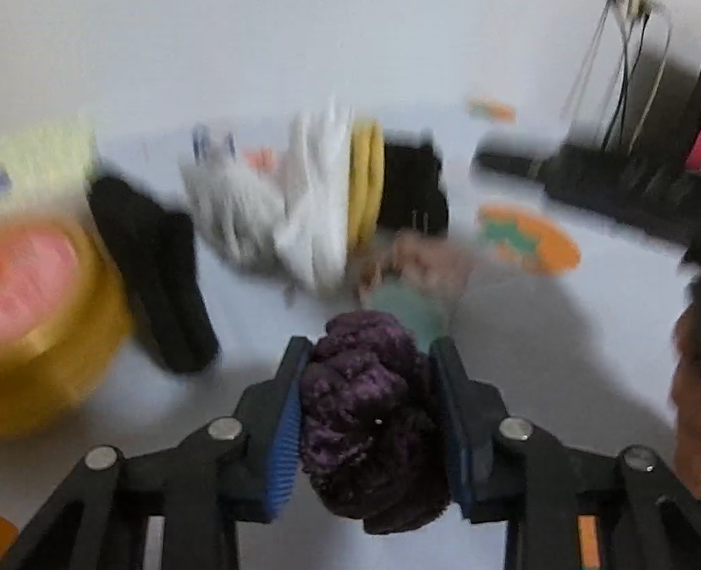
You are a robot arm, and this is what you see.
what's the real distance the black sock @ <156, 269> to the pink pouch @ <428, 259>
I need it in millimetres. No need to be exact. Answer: About 121 millimeters apart.
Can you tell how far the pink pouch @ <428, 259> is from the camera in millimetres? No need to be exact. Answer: The camera is 197 millimeters from the pink pouch @ <428, 259>.
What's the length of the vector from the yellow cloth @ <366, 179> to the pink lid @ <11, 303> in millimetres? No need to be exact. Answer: It comes to 188 millimeters.
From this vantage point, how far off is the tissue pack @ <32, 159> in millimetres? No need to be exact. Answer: Roughly 191 millimeters from the viewpoint.
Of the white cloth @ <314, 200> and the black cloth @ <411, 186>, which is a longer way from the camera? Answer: Looks like the black cloth.
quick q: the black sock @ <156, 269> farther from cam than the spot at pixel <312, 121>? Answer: Nope.
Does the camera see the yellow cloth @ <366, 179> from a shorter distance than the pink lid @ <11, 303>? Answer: Nope.
